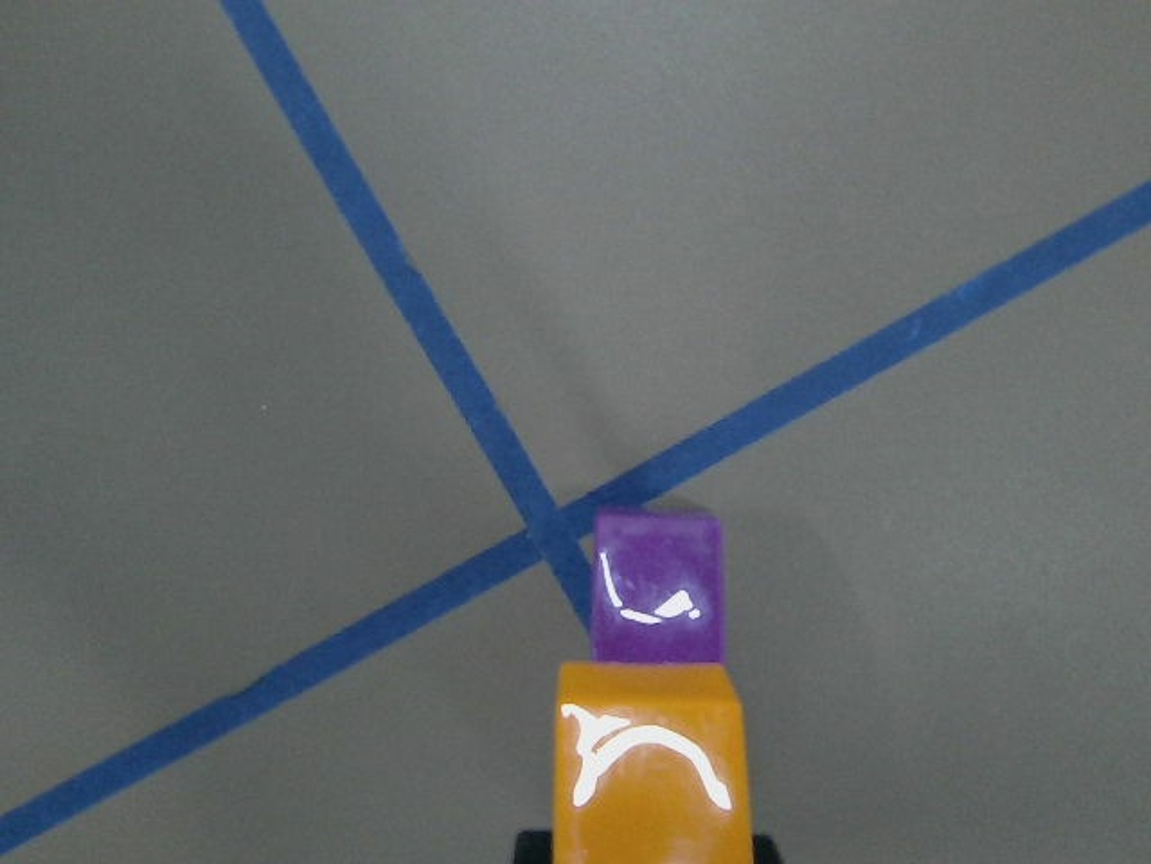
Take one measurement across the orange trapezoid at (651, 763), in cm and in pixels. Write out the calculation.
Physical span ≈ 3.2 cm
Edges: (556, 763), (745, 763)
Span in pixels = 745 - 556 = 189 px
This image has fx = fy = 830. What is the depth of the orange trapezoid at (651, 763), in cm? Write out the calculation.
Distance from the camera = focal length · physical span / span in pixels = 830 · 3.2 / 189 = 14.1 cm
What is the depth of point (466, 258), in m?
0.223
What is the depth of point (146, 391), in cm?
22.9
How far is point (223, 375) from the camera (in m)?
0.228
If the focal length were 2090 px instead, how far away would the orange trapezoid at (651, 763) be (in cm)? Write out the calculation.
Distance from the camera = focal length · physical span / span in pixels = 2090 · 3.2 / 189 = 35.4 cm
